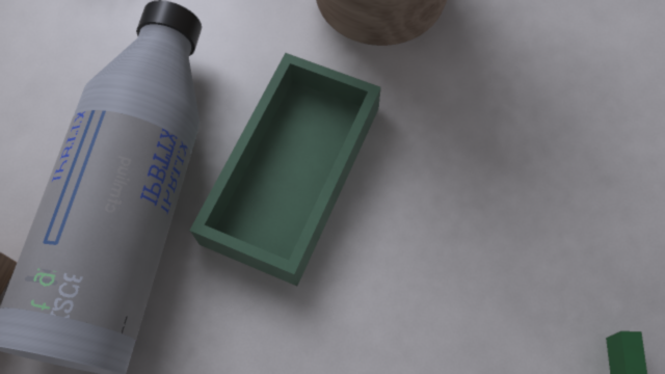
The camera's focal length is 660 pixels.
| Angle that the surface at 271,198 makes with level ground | 0° |
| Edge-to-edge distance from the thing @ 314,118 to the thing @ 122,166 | 9 mm |
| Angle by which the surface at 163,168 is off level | 60° |
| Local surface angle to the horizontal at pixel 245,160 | 88° |
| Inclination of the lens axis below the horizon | 68° |
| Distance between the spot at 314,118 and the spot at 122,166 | 104 mm |
